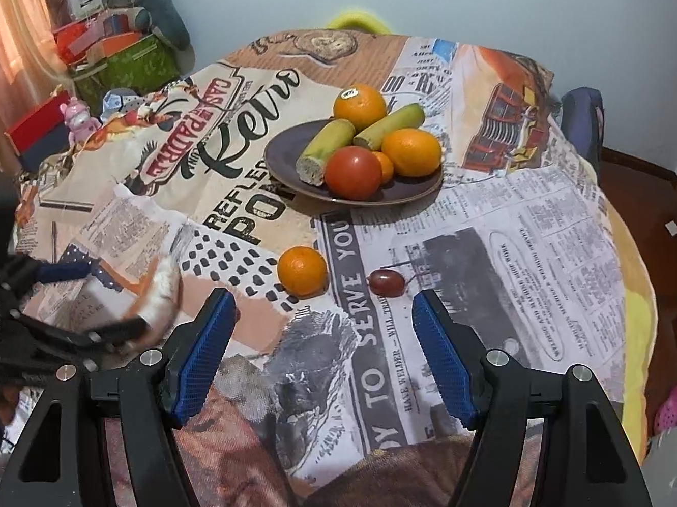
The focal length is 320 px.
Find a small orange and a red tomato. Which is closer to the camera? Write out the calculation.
Small orange: pixel (360, 104), depth ~ 36.2 cm
Red tomato: pixel (352, 168), depth ~ 26.5 cm
Comparison: 26.5 < 36.2
Closer: red tomato
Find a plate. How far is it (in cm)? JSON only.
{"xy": [287, 146], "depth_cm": 36.1}
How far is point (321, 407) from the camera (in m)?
0.17
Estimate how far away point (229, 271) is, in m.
0.26
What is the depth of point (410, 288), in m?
0.24
